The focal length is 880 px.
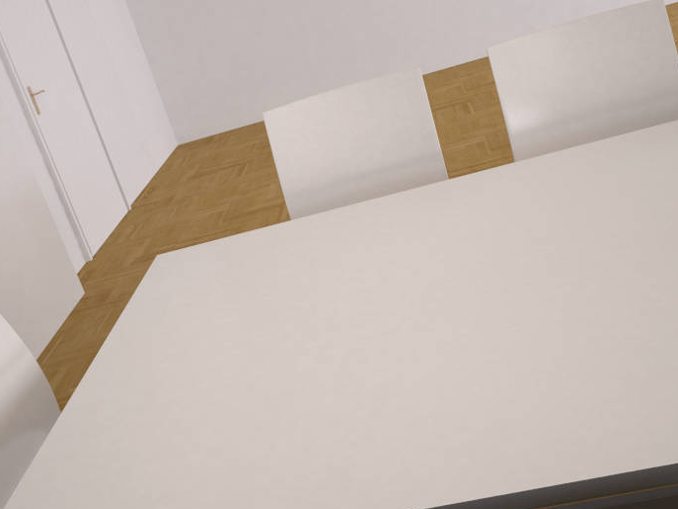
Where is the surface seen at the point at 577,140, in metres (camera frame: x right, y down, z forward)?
(0.66, -0.32, 2.48)

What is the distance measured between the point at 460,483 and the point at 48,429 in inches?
47.6

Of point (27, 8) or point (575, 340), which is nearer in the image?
point (575, 340)

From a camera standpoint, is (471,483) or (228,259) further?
(228,259)

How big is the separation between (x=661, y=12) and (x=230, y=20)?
15.8ft

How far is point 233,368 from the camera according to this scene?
5.14ft

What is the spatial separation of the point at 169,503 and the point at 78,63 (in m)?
4.75

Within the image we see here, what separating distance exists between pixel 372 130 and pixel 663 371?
146cm

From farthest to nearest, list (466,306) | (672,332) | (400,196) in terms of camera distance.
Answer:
(400,196), (466,306), (672,332)

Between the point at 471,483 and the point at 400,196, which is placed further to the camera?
the point at 400,196

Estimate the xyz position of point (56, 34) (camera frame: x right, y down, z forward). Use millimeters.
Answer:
(-1718, -1341, 5199)

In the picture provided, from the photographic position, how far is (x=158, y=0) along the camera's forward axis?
671cm

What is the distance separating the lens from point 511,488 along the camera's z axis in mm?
1075

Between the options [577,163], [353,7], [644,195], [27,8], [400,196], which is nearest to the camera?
[644,195]

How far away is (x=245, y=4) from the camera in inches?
264

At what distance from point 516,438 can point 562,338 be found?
247 millimetres

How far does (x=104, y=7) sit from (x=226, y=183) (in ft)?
5.77

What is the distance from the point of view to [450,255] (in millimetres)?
1751

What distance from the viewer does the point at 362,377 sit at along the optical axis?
141 centimetres

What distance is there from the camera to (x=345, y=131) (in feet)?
8.36

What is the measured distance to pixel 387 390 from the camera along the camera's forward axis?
1354 millimetres

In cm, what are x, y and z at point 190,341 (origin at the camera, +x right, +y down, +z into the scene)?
(-29, 17, 172)

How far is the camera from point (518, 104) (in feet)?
8.07
